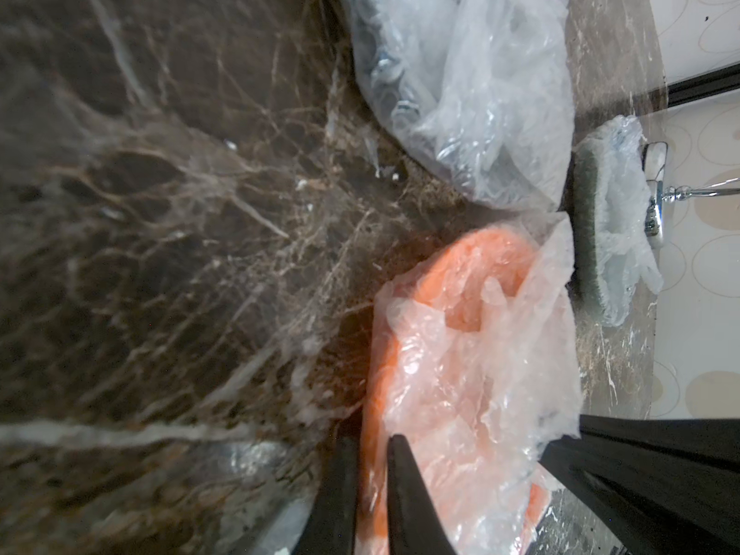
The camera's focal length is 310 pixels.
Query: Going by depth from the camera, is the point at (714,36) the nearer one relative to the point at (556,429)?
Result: No.
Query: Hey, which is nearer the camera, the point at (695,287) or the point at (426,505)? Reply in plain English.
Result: The closer one is the point at (426,505).
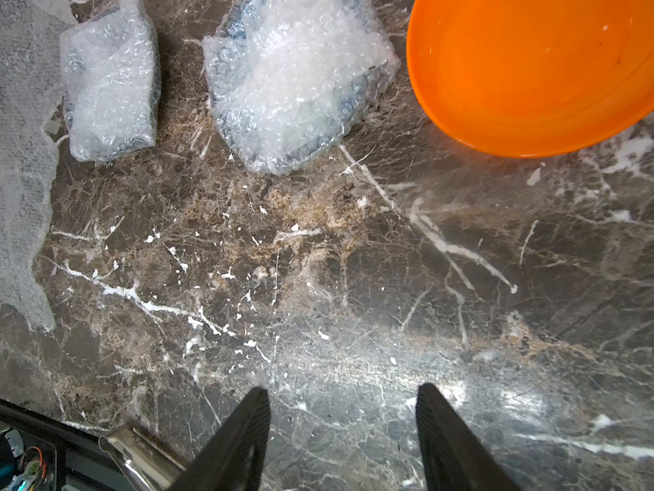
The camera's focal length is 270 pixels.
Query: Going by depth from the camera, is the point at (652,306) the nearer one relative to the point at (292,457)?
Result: Yes.
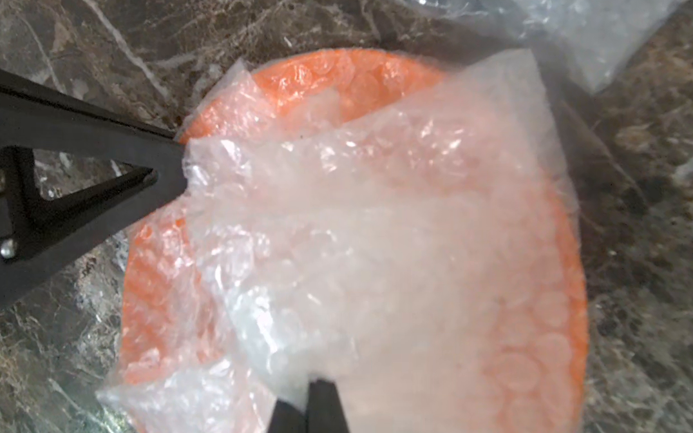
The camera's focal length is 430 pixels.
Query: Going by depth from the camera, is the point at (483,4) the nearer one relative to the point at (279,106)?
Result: Yes.
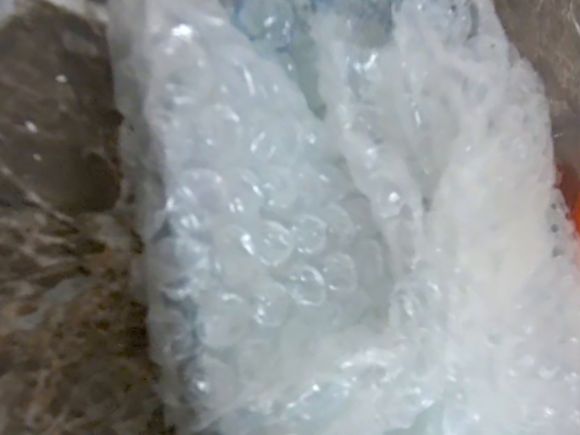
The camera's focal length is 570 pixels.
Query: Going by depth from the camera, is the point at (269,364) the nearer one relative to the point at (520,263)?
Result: Yes.
